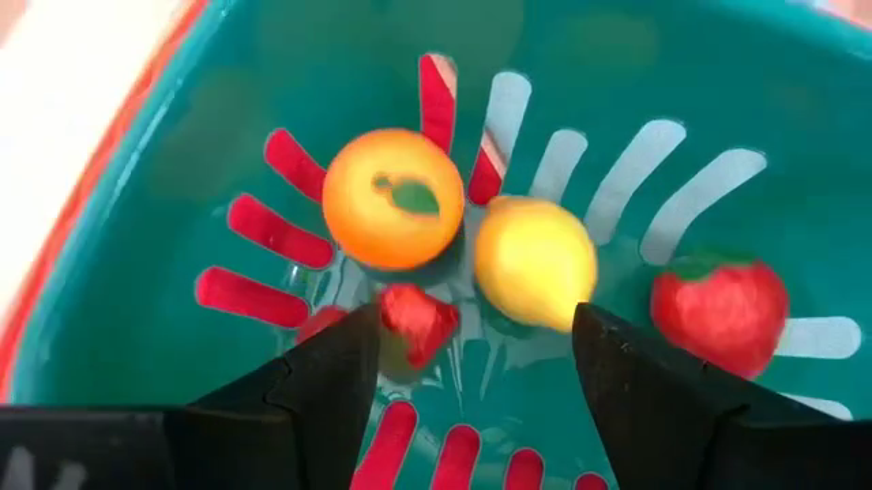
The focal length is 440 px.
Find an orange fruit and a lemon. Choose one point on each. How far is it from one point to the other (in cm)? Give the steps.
Orange fruit: at (393, 200), depth ~ 14.8 cm
Lemon: at (536, 262), depth ~ 14.0 cm
Difference across the image ~ 5.0 cm
Depth difference = 14.8 - 14.0 = 0.8 cm
Straight-line distance = sqrt(difference across the image**2 + depth difference**2) = sqrt(5.0**2 + 0.8**2) = 5.1 cm
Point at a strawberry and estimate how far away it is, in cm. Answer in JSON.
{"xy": [720, 312], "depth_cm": 14.6}
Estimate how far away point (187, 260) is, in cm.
13.4
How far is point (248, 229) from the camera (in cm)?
15.7
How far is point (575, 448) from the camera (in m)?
0.17
